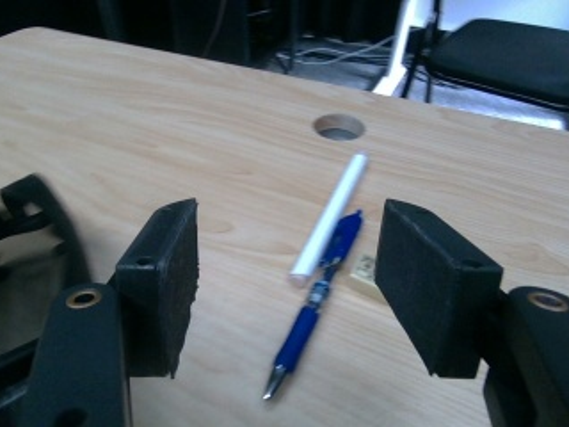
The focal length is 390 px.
(1) distance from camera to the small beige block near (363, 267)?
Solution: 23.9 centimetres
(2) distance from camera to the blue pen near (315, 301)?
Solution: 22.2 centimetres
(3) distance from camera to pixel (409, 112)?
Solution: 40.5 centimetres
(4) distance from camera to pixel (121, 219)?
Solution: 27.9 centimetres
(5) distance from camera to pixel (448, 335)?
Solution: 7.7 centimetres
(6) distance from camera to pixel (152, 91)?
Solution: 43.0 centimetres
